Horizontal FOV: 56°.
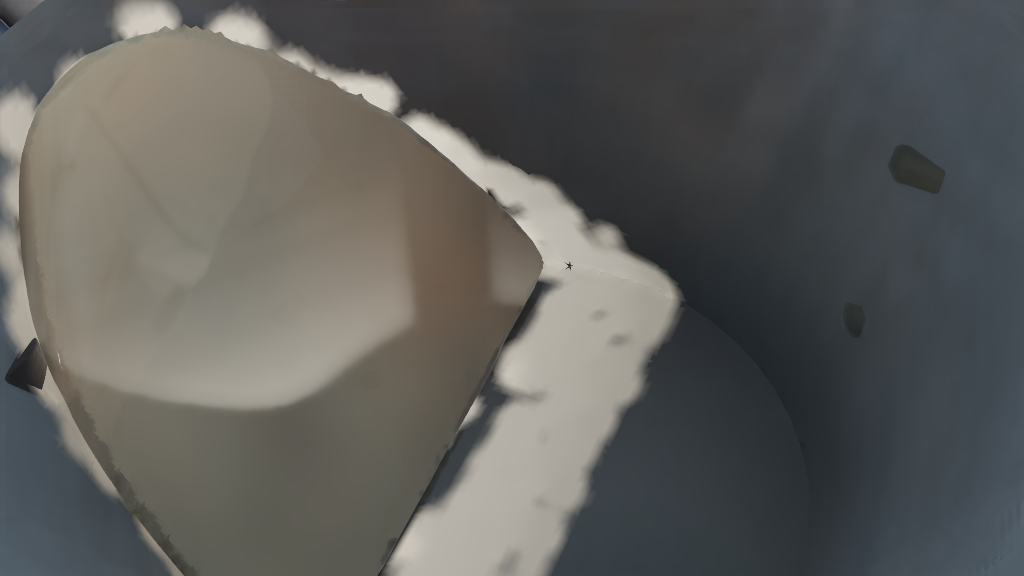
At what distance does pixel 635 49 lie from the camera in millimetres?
142

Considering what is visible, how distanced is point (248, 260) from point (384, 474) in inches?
1.42

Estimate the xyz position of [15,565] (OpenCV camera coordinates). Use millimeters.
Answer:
(-42, 23, 80)

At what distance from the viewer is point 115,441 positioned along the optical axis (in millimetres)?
111

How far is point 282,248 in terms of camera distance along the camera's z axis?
0.130 metres

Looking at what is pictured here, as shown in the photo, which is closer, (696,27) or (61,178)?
(61,178)

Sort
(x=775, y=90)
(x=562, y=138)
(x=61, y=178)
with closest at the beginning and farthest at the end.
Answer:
1. (x=61, y=178)
2. (x=775, y=90)
3. (x=562, y=138)

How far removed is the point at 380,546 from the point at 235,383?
0.105 feet

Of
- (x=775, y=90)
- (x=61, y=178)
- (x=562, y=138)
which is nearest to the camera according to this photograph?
(x=61, y=178)

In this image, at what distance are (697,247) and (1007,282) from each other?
0.062 m

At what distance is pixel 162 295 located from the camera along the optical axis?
0.383 feet

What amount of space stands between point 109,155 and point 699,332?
0.094 metres

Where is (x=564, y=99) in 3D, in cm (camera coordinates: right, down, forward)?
(0.8, -3.0, 15.0)

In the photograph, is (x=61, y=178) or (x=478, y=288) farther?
(x=478, y=288)

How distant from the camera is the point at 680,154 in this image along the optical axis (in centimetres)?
14.8

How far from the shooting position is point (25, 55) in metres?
0.110

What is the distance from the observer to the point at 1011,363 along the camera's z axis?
0.092 metres

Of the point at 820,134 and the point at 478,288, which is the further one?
the point at 478,288

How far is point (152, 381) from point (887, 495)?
0.088m

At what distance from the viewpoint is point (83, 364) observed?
0.358 feet

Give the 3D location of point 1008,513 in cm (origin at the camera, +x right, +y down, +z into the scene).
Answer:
(3.8, 1.7, 7.3)

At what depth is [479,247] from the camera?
0.514 feet

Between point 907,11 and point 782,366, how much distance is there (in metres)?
0.057
